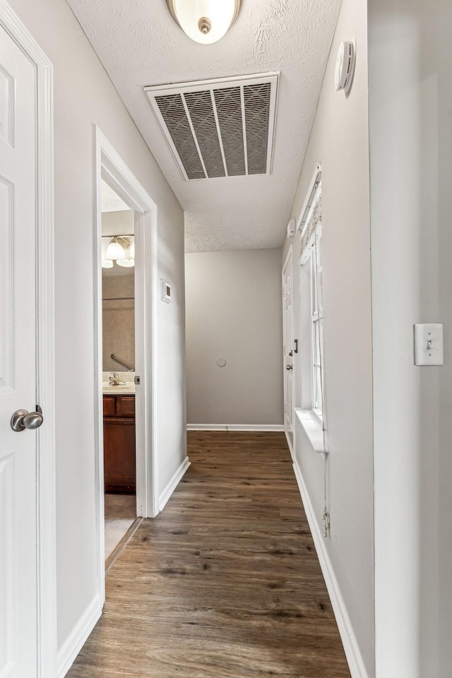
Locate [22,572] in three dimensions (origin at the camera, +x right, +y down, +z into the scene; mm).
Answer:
(-598, 687, 1046)

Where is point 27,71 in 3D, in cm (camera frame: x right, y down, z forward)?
(-62, -83, 110)

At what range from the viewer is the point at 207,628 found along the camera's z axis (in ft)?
4.66

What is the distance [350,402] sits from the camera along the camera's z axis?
1.27 meters

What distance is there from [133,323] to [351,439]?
265 centimetres

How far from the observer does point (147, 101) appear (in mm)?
1887

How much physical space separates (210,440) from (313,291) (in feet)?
7.89

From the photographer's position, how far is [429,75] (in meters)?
1.01

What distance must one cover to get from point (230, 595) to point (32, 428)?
47.4 inches

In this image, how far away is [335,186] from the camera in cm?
146

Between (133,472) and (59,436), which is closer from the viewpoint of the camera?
(59,436)

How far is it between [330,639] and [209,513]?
116cm

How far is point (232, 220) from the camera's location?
145 inches

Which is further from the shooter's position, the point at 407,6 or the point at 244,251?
the point at 244,251

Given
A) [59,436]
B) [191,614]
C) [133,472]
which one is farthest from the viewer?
[133,472]

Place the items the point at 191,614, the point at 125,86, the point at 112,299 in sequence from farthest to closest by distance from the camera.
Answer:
the point at 112,299 > the point at 125,86 > the point at 191,614

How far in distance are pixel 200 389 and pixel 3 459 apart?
3.89 m

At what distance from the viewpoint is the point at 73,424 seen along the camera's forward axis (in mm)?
1346

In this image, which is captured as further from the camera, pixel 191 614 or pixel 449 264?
pixel 191 614

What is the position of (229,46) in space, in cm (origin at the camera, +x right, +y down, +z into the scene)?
(2, -130, 159)

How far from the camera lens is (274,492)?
2723mm

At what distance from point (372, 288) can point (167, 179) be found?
2.23 m

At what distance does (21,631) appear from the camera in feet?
3.39
